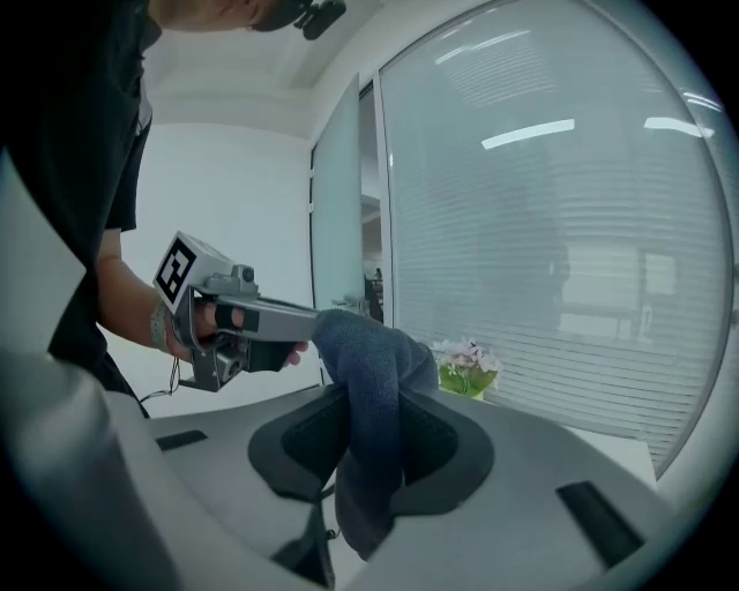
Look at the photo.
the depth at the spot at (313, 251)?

Around 1352 mm.

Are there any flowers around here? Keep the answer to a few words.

Yes, pale pink ones

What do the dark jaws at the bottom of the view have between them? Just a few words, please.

A dark blue-grey cloth

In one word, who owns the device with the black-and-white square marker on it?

Unknown

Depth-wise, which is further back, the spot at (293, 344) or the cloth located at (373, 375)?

The spot at (293, 344).

